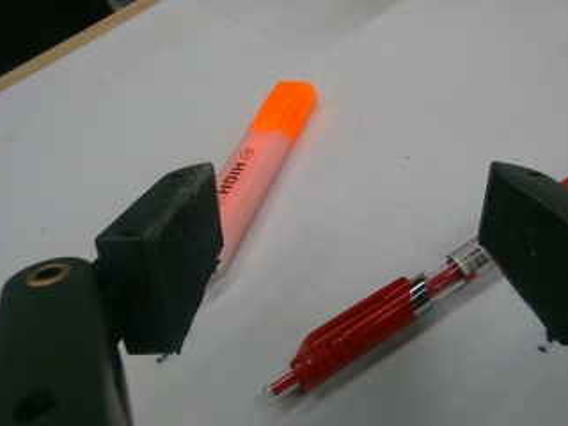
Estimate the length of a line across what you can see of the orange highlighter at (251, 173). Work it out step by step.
Physical span ≈ 2.3 cm
Edge pixels: (228, 161), (270, 184)
Apparent span = sqrt((270 - 228)^2 + (184 - 161)^2) = 48 px
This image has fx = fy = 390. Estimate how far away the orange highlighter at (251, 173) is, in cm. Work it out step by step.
Depth = focal length * physical span / apparent span = 390 * 2.3 / 48 = 18.7 cm
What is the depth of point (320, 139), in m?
0.198
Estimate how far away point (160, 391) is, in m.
0.137
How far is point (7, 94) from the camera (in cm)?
30.9
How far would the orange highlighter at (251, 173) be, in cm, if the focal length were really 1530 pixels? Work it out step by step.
Depth = focal length * physical span / apparent span = 1530 * 2.3 / 48 = 73.3 cm
